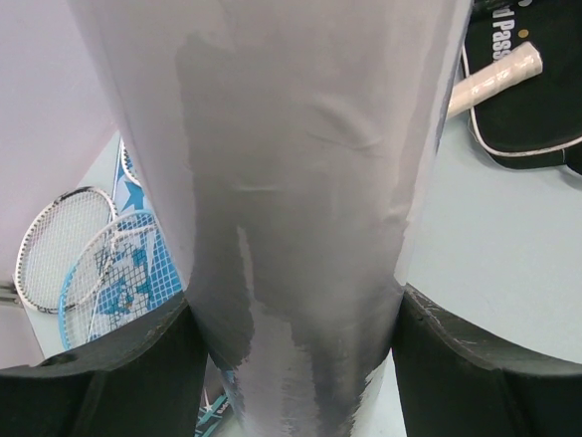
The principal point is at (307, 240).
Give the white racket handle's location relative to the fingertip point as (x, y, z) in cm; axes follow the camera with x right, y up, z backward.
(19.0, 17.1, -18.8)
